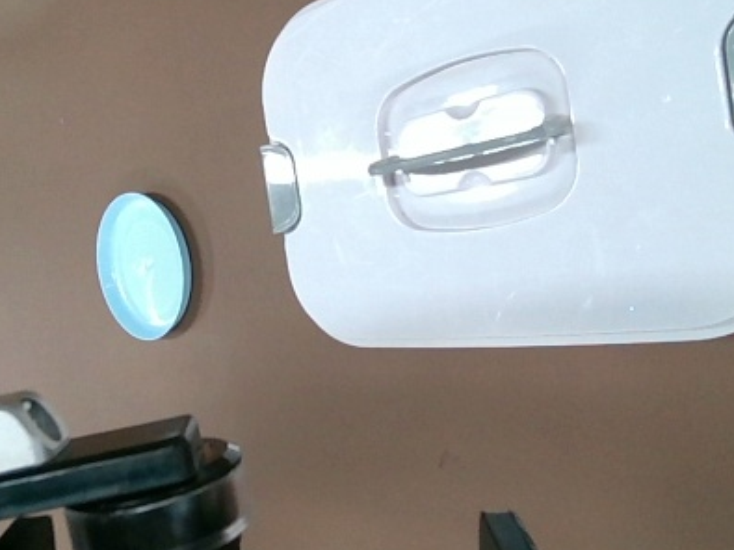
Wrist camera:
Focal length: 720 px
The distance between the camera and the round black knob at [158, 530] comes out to 0.240 m.
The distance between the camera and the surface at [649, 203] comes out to 0.367 m.
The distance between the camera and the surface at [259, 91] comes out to 0.737 m.
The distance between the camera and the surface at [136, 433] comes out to 0.259 m.
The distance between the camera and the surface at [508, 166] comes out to 0.411 m.
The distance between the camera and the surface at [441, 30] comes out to 0.423 m.
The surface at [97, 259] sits 0.922 m from the camera.
